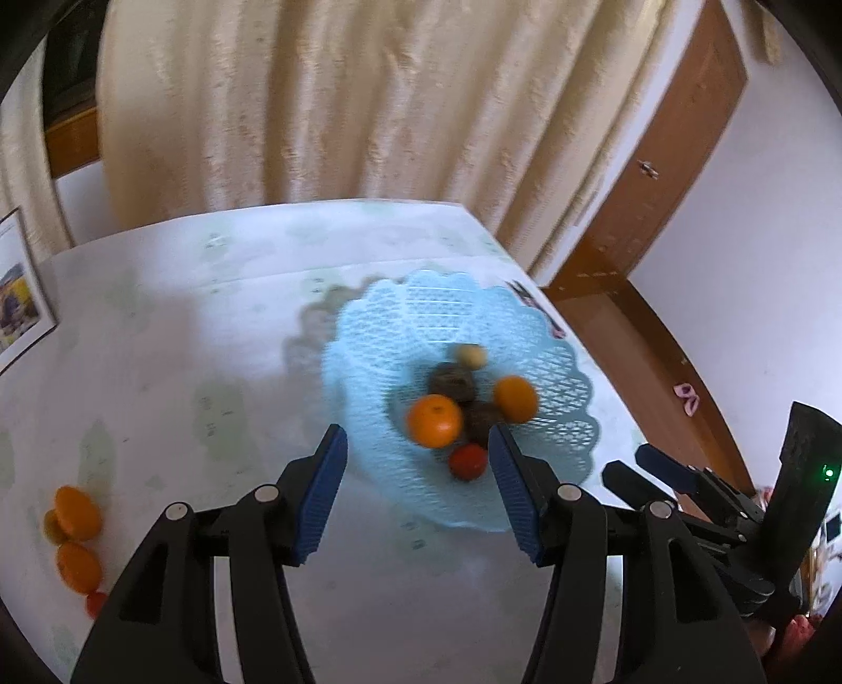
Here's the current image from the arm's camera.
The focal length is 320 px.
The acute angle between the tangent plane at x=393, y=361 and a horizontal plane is 29 degrees.
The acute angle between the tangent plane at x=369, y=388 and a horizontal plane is 40 degrees.
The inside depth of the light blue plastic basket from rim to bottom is 51 mm.
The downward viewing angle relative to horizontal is 48 degrees.
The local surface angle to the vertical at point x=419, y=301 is 37 degrees.
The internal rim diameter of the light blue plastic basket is 202 mm.
